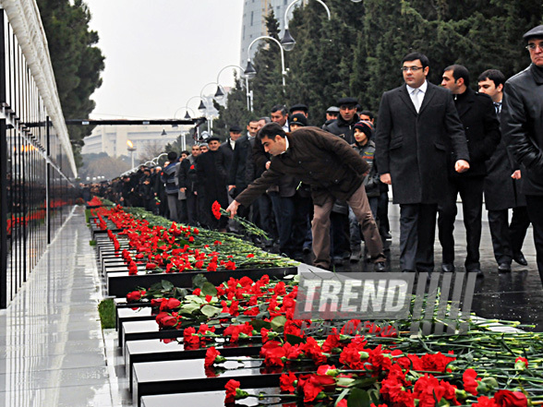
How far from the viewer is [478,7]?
25374 millimetres

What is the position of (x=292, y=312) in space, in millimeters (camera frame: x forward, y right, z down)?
(4220, 100, 523)

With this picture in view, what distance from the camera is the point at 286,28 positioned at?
105 feet

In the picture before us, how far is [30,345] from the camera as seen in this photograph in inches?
244

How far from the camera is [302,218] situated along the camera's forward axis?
11.8 meters

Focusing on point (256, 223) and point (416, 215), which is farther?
point (256, 223)

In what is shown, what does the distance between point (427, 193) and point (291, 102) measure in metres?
29.7

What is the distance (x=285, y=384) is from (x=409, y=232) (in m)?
5.35

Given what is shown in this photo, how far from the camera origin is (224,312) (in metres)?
4.83

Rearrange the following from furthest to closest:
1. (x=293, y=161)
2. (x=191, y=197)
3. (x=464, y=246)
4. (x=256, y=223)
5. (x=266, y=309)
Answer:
(x=191, y=197) → (x=256, y=223) → (x=464, y=246) → (x=293, y=161) → (x=266, y=309)

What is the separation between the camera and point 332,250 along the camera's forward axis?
1119 centimetres

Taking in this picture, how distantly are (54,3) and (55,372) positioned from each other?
123ft

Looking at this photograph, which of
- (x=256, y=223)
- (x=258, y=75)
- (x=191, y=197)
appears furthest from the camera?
(x=258, y=75)

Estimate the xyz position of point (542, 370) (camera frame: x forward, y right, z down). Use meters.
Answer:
(3.15, 0.97, 0.60)

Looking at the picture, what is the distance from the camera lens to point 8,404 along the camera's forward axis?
4386mm

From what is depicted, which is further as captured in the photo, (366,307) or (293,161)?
(293,161)

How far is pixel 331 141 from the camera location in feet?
30.4

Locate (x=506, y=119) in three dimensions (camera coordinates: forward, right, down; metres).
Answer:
(6.99, 1.86, -0.67)

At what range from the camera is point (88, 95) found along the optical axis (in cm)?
6035

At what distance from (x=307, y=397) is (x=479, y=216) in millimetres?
6517

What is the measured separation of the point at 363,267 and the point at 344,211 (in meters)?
1.02

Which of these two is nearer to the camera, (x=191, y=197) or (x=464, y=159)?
(x=464, y=159)

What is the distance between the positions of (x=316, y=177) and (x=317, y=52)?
27819 mm
